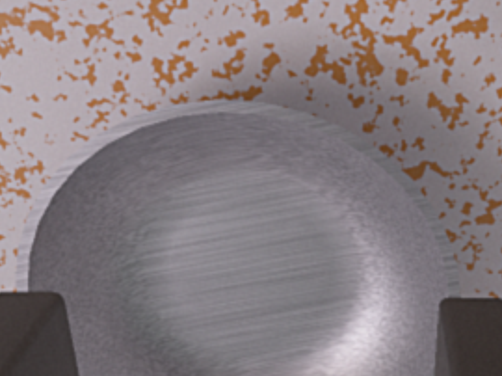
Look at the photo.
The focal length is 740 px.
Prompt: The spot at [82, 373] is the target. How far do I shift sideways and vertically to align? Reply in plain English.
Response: Slide 0.063 m to the left and 0.060 m down.

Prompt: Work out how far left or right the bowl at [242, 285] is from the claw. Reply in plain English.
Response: My estimate is 0.019 m to the left.

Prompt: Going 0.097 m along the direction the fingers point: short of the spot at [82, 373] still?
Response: No

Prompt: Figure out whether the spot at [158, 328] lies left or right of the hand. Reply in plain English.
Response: My answer: left.

